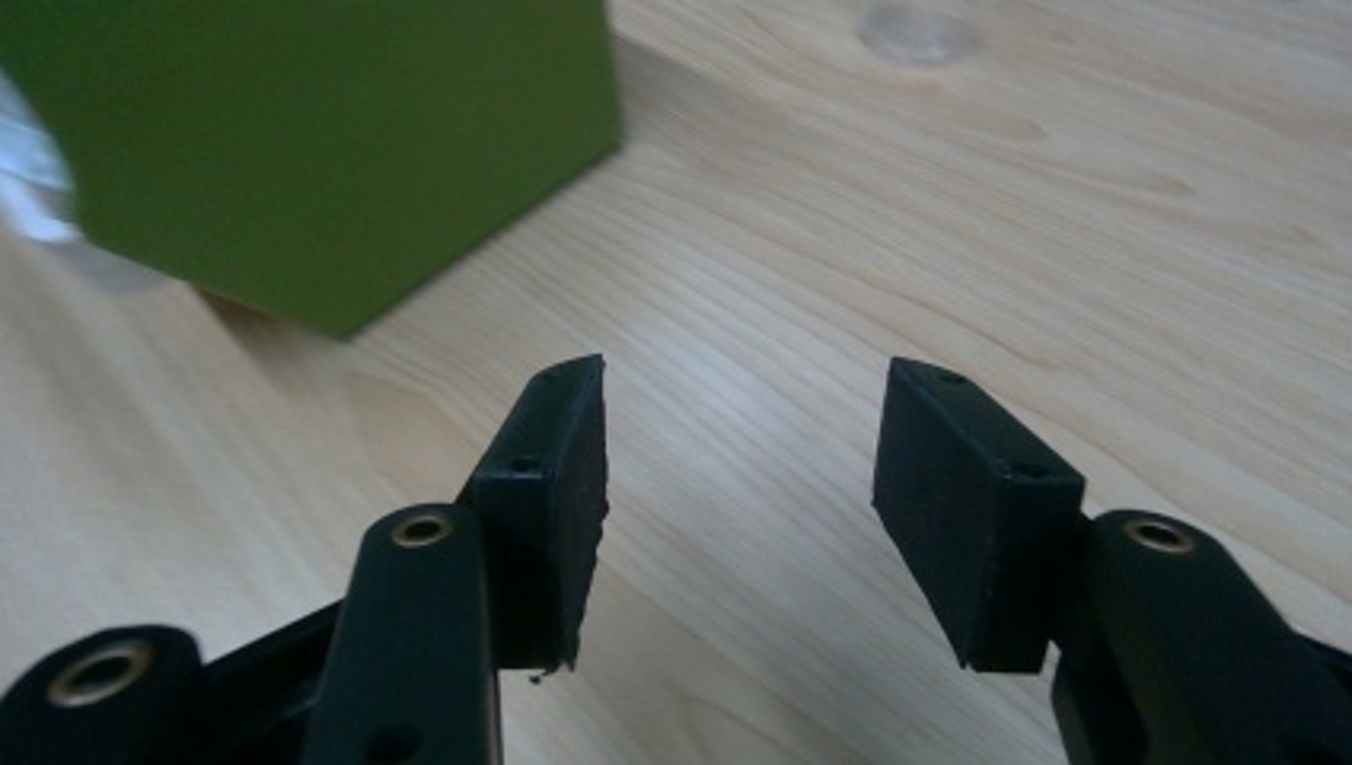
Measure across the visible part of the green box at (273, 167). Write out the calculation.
Real size ≈ 14.0 cm
Edges: (71, 167), (585, 167)
Size in the image = 585 - 71 = 514 px
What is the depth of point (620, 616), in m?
0.155
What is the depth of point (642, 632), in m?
0.153
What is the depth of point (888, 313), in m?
0.203
